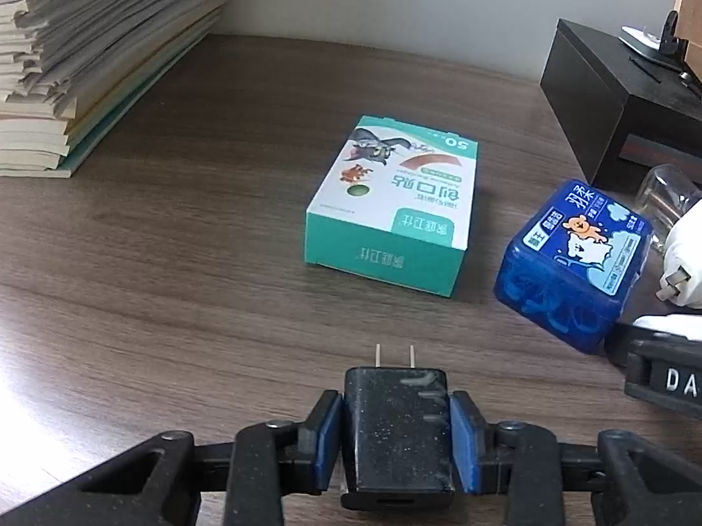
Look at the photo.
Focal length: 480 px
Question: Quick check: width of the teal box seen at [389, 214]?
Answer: 6.8 cm

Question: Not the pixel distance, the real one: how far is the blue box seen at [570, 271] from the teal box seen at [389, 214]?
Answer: 8.1 cm

